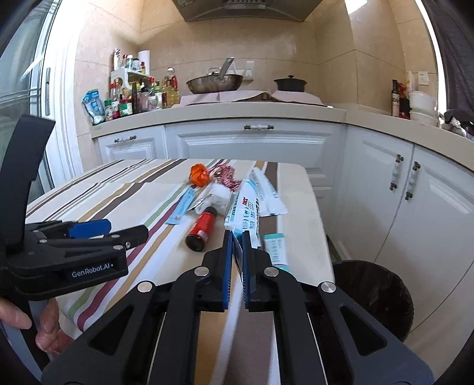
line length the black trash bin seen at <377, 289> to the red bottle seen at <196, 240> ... 0.462 m
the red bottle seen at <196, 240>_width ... 0.021 m
